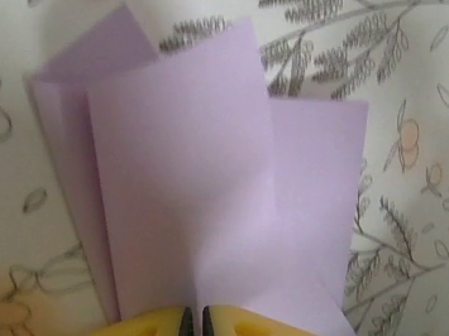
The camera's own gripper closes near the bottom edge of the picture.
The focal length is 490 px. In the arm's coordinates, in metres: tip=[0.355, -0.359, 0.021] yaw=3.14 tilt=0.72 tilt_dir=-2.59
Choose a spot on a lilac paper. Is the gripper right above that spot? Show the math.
Lilac paper: pixel (114, 47)
Going straight down, the gripper lands at: (187, 320)
Error right in the image ≈ -0.015 m
Error up in the image ≈ 0.052 m
Image right, in the arm's axes = (cos(yaw), sin(yaw)) = (cos(3.14), sin(3.14)) = (-1.000, 0.002)
Image up, in the arm's axes = (-sin(yaw), cos(yaw)) = (-0.002, -1.000)
Move = error right · image right + error up · image up = -0.015 · (-1.000, 0.002) + 0.052 · (-0.002, -1.000) = (0.015, -0.052) m
Goal = tip + move = (0.355, -0.359) + (0.015, -0.052) = (0.370, -0.411) m
Distance to move = √(0.015² + (-0.052)²) = 0.054 m
Lined up (within 0.02 m)? 0.054 ≥ 0.02, so no
